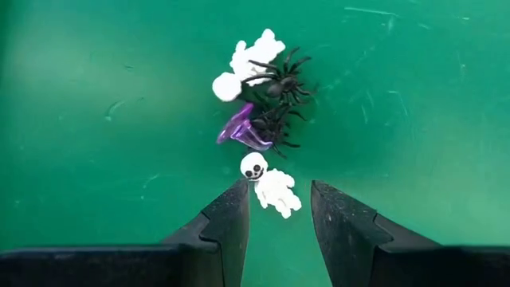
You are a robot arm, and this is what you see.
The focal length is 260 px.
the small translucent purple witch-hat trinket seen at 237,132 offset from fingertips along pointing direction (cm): 2
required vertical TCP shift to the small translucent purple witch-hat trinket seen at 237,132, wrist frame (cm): up by 2
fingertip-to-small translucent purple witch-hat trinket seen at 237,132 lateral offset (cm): left by 2
